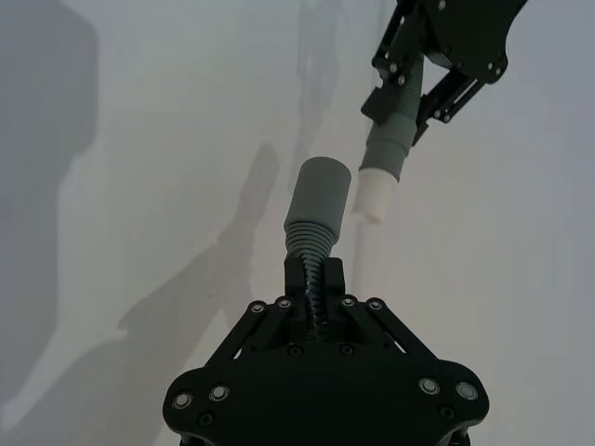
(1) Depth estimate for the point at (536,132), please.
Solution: ~414 mm
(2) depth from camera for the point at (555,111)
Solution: ~418 mm
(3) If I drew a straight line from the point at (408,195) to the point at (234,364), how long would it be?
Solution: ~335 mm
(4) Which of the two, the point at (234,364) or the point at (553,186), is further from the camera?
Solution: The point at (553,186)
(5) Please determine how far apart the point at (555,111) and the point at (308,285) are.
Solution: ~418 mm
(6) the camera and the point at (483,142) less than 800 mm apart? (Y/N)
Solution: Y
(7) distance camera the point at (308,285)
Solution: ~163 mm
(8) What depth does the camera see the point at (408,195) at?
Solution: ~407 mm
